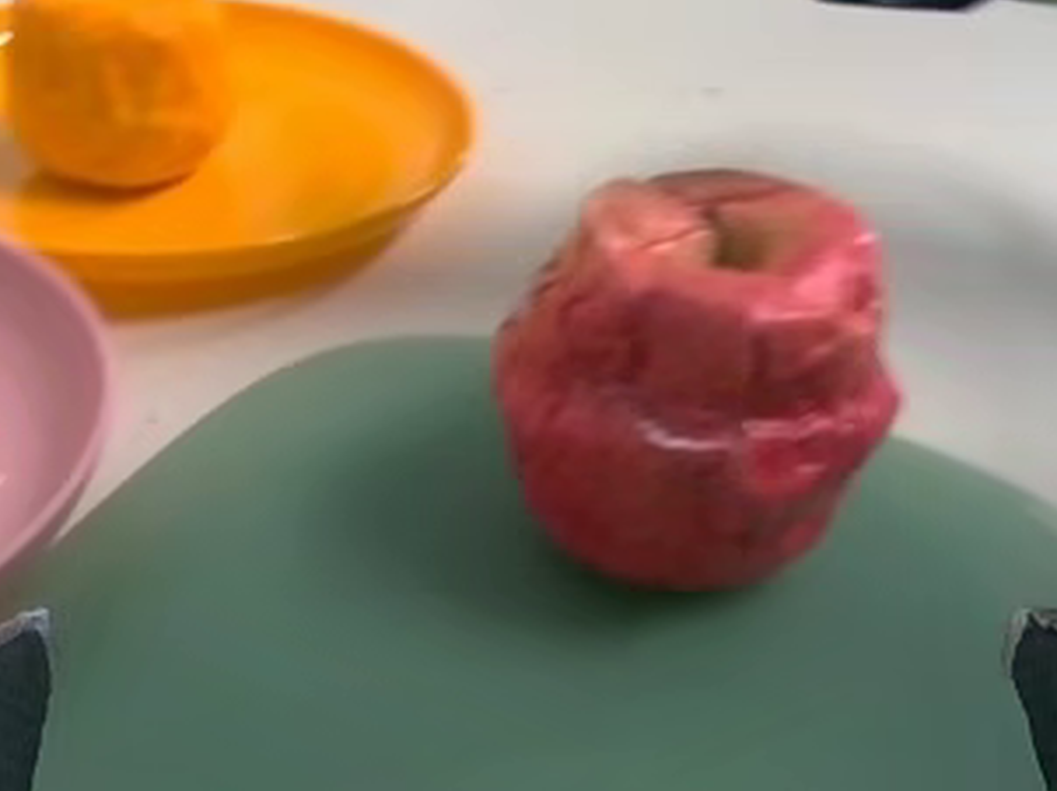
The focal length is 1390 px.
- How wide is the fruit located at <698, 397> from the gripper's point of view?
- Close to 2.7 inches.
- What's the range from the camera to the fruit located at <698, 397>?
- Somewhere near 9.3 inches.
